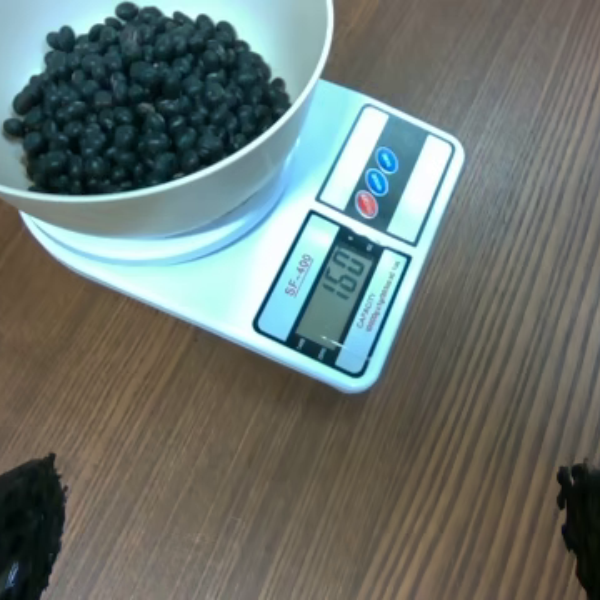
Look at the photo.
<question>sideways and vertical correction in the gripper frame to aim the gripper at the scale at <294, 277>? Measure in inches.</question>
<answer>left by 0.6; down by 1.2</answer>
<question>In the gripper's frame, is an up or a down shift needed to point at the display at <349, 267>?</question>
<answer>down</answer>
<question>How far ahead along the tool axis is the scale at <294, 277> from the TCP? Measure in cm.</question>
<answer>16.5</answer>
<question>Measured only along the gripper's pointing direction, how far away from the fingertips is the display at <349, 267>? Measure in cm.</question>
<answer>17.3</answer>
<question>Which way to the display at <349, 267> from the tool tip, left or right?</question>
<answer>right</answer>
